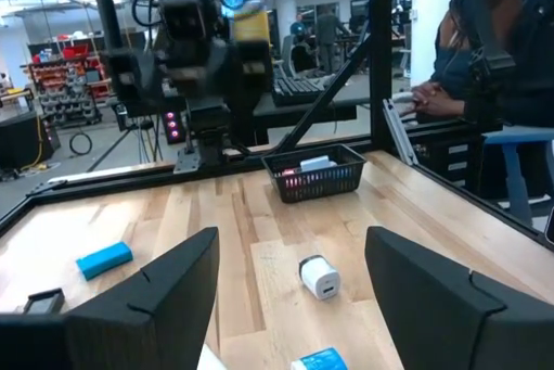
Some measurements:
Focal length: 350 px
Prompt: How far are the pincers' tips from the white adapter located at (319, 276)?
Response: My estimate: 9.9 in.

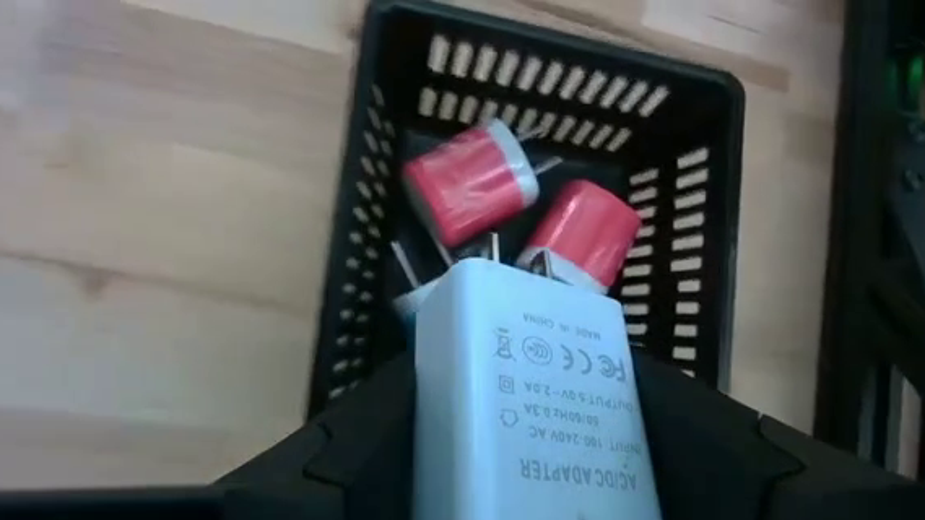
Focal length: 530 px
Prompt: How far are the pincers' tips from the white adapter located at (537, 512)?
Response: My estimate: 1.4 in.

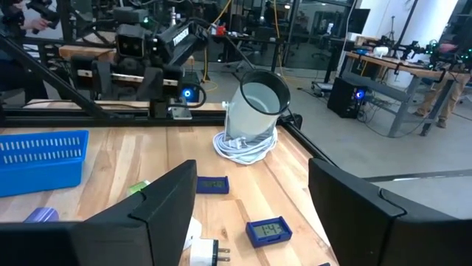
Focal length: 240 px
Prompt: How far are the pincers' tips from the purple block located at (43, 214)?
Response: My estimate: 13.6 in.

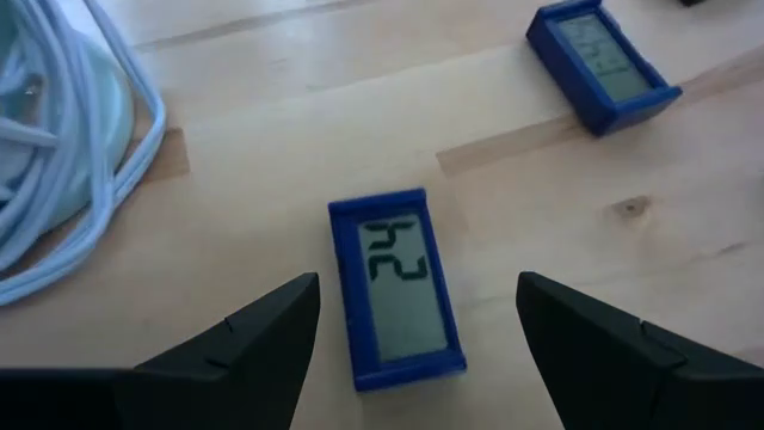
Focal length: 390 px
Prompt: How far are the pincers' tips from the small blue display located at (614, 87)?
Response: My estimate: 4.8 in.

